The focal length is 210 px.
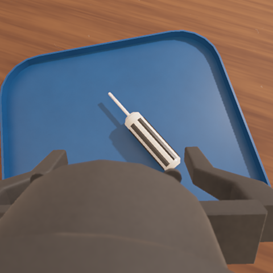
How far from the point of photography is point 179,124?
0.217m

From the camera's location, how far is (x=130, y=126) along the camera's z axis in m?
0.200

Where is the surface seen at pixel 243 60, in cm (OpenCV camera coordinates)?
(12.3, -8.6, 24.0)

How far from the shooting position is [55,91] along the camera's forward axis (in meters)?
0.231

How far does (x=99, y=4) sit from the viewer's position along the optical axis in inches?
10.56

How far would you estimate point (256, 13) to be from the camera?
0.259m

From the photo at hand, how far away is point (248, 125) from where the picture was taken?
8.56 inches

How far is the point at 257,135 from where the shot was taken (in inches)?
8.43

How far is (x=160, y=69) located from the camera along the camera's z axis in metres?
0.236

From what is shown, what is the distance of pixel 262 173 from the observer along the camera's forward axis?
0.634ft
